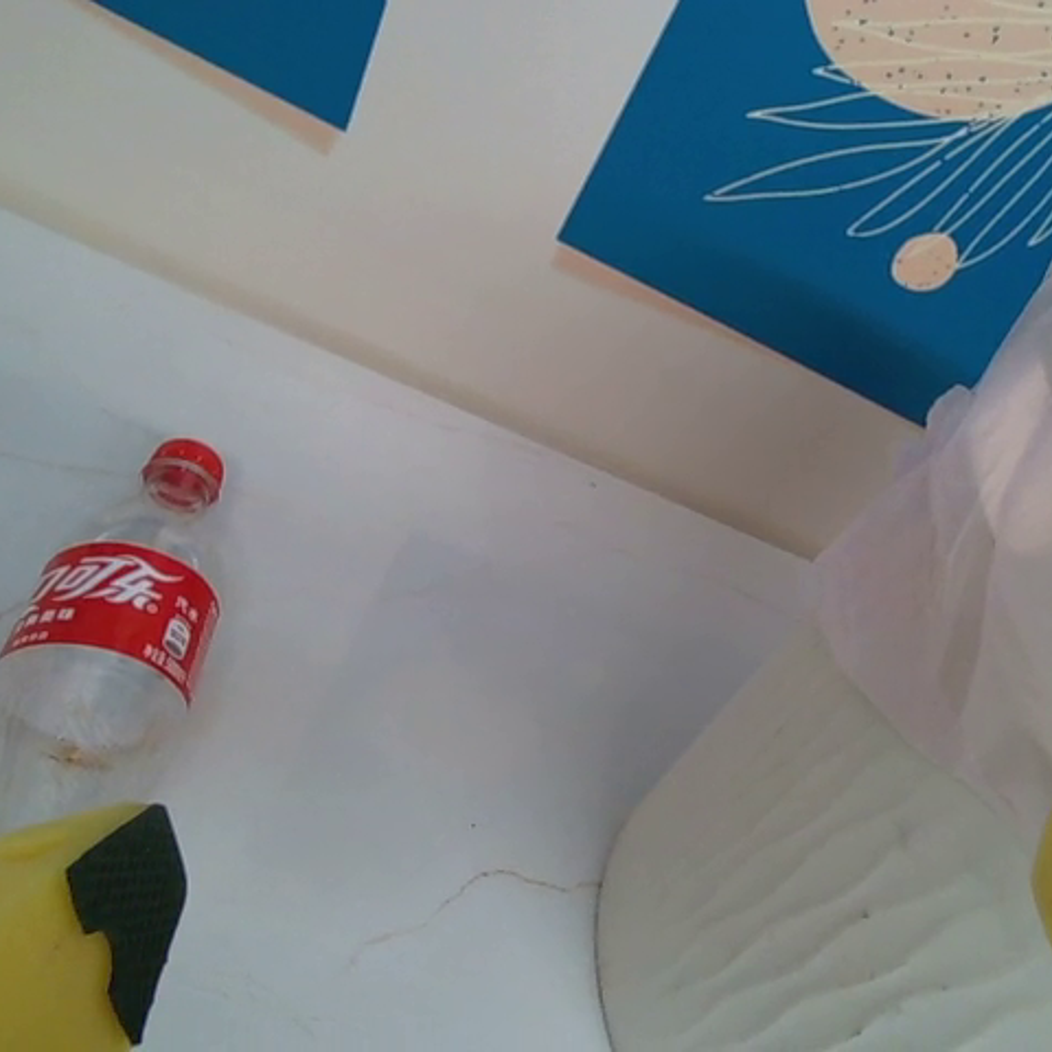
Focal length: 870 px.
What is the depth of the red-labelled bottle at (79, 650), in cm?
27.5
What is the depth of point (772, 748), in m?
0.273
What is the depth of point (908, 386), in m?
0.535
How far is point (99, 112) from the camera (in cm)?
44.9
